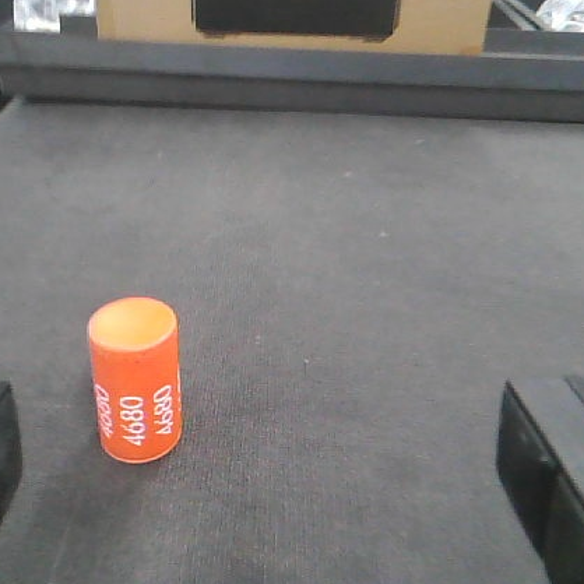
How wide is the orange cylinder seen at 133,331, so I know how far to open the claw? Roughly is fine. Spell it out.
Forty-four millimetres.
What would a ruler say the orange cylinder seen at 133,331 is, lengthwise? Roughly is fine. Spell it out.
Ninety millimetres.
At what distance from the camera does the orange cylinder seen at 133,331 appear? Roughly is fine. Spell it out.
Three hundred fifty-three millimetres.
